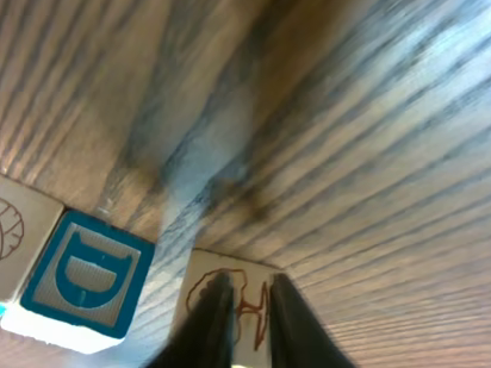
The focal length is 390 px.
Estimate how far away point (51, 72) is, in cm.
7.4
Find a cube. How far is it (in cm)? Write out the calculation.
Pixel: (74, 310)
Endpoints: (36, 267), (134, 311)
Apparent size = sqrt((134 - 36)^2 + (311 - 267)^2) = 107 px
Actual size ≈ 2.9 cm
Depth = focal length * actual size / apparent size = 390 * 2.9 / 107 = 10.6 cm
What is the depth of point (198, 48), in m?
0.065
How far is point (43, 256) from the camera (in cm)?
10.3
